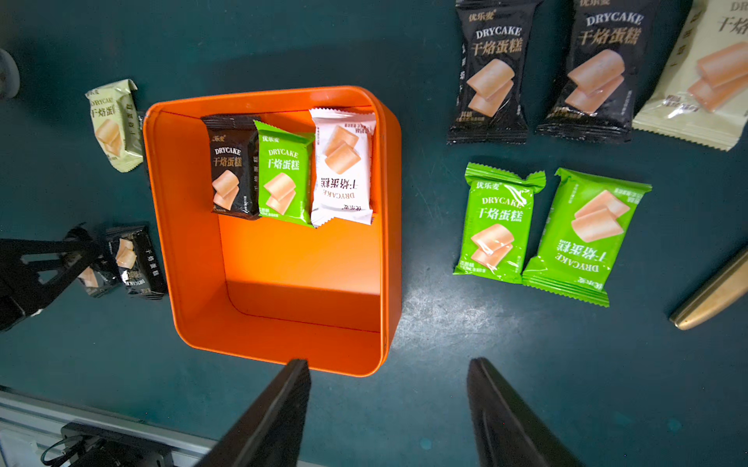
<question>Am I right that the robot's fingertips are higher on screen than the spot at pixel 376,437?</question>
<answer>Yes.</answer>
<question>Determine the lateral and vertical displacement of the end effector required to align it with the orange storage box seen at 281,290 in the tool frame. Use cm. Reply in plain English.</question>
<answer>You'd move 10.2 centimetres to the left and 7.9 centimetres down.</answer>
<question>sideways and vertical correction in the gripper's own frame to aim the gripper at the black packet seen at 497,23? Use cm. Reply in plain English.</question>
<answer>Aligning the claw with the black packet seen at 497,23 in gripper coordinates takes 7.1 centimetres to the right and 12.4 centimetres up.</answer>
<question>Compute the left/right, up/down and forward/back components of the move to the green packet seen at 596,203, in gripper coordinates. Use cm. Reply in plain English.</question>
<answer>In the end effector's own frame, reaching the green packet seen at 596,203 takes a move of 13.8 centimetres to the right, 2.5 centimetres up and 10.1 centimetres forward.</answer>
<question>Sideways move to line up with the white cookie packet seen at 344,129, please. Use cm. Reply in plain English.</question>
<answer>It's 3.2 centimetres to the left.</answer>
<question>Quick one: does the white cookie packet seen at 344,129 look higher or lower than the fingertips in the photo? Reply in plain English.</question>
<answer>In the photo, the white cookie packet seen at 344,129 appears higher than the fingertips.</answer>
